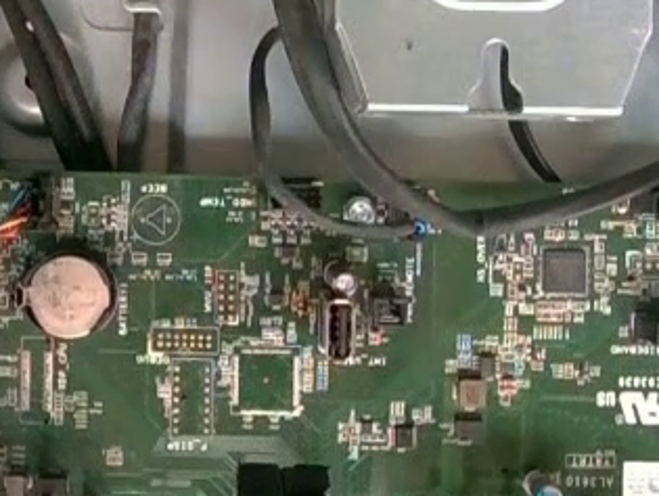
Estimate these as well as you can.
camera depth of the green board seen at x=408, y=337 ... 212 mm
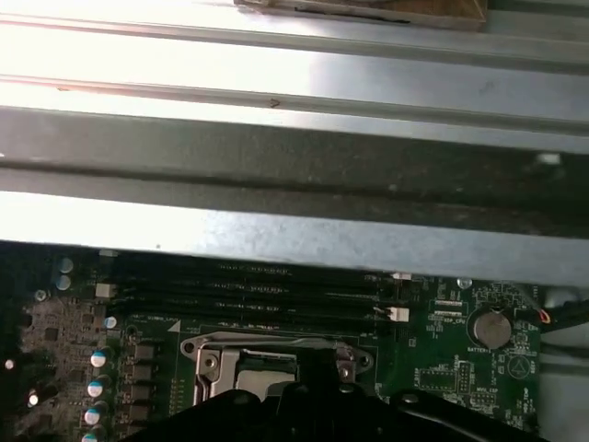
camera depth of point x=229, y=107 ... 229 mm
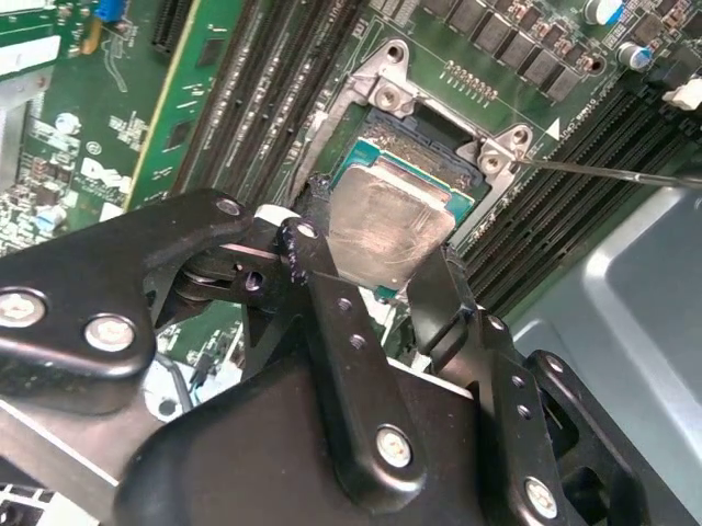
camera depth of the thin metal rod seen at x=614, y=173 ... 121 mm
